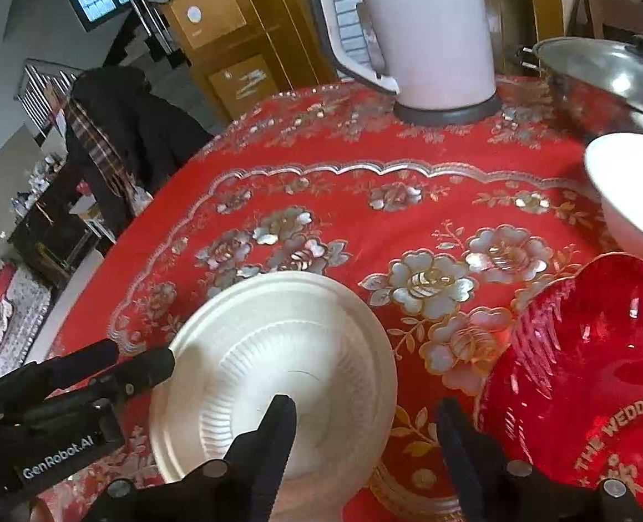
**Question:** So how far away from us is the surface at (554, 367) in this picture?
**Answer:** 12.7 centimetres

**Question:** checking depth order, the surface at (123, 387) or the surface at (477, 441) nearer the camera?
**Answer:** the surface at (477, 441)

**Question:** am i right that the surface at (168, 432) is further from camera than the surface at (157, 295)
**Answer:** no

**Question:** Estimate the camera's range to the surface at (437, 106).
**Answer:** 33.4 centimetres

**Question:** Give an estimate of the distance between the surface at (157, 295) and the surface at (477, 441).
**Answer:** 32.9 centimetres

**Question:** Guess how far the surface at (273, 208) is from the lens.
**Answer:** 34.0 centimetres

**Question:** What is the true 3D distance from the surface at (123, 387) to the surface at (437, 106)?
**Answer:** 37.3 centimetres

